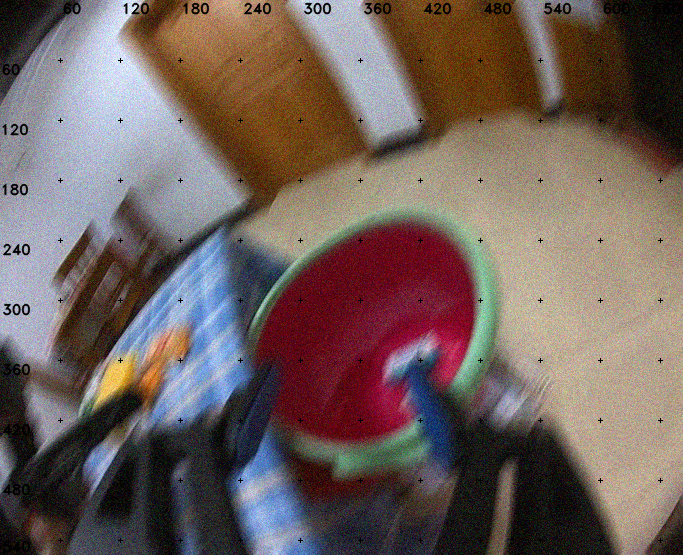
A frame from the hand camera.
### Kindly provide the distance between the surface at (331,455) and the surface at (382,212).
118 cm

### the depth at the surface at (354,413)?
36 cm

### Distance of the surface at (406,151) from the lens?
148 cm

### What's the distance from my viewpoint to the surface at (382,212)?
121 cm

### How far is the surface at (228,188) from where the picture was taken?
174 cm

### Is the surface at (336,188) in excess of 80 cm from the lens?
Yes

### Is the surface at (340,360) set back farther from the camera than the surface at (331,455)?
Yes

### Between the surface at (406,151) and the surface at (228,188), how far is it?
131 cm

